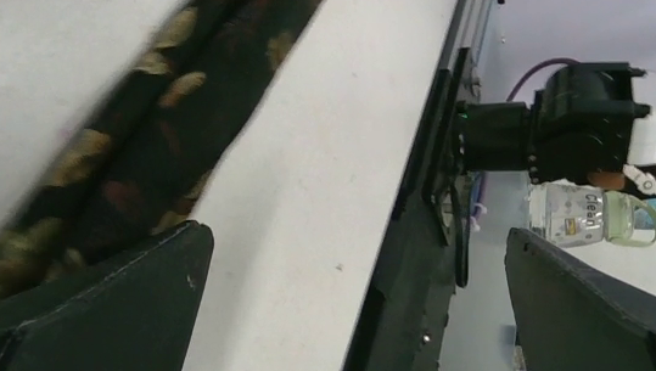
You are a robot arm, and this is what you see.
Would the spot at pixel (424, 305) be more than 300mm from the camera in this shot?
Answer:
Yes
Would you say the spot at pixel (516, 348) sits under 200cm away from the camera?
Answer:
Yes
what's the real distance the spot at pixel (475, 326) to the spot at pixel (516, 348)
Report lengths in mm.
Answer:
301mm
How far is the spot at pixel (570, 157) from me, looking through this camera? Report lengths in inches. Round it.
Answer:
16in
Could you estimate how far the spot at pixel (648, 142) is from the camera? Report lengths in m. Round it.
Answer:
0.37m
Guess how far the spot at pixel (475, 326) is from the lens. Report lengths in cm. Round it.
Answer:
56cm
